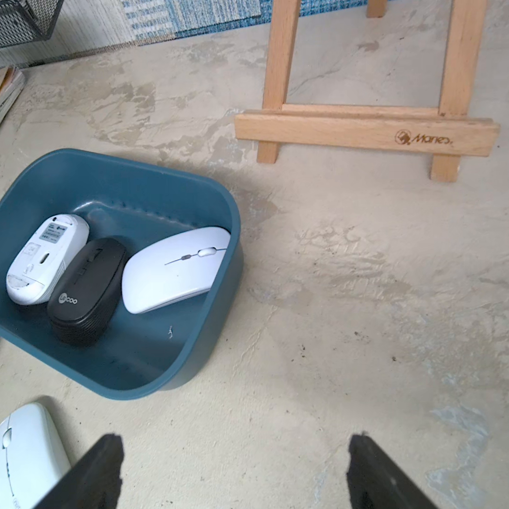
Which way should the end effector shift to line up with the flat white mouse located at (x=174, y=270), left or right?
For the flat white mouse located at (x=174, y=270), it's left.
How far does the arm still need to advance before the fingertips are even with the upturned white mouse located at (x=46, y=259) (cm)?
The upturned white mouse located at (x=46, y=259) is 21.6cm ahead.
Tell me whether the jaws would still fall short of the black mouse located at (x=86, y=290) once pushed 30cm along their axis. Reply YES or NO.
NO
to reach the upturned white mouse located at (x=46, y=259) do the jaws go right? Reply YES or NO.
NO
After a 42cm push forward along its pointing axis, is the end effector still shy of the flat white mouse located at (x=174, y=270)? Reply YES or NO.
NO
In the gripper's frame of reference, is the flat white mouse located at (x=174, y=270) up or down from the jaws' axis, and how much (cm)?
The up/down offset of the flat white mouse located at (x=174, y=270) from the tool axis, in the tool frame, is 2.8cm down.
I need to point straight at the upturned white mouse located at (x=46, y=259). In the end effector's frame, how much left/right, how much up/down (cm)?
To line the gripper up with the upturned white mouse located at (x=46, y=259) in its own frame, it should move 18.5cm to the left and 3.4cm down.
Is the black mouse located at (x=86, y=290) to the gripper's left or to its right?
Left!
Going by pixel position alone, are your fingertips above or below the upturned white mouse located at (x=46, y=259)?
In the frame, the fingertips are below the upturned white mouse located at (x=46, y=259).
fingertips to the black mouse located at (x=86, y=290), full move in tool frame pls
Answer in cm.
The TCP reaches the black mouse located at (x=86, y=290) after a tool-frame translation of 13.6cm to the left, 4.8cm down and 18.5cm forward.
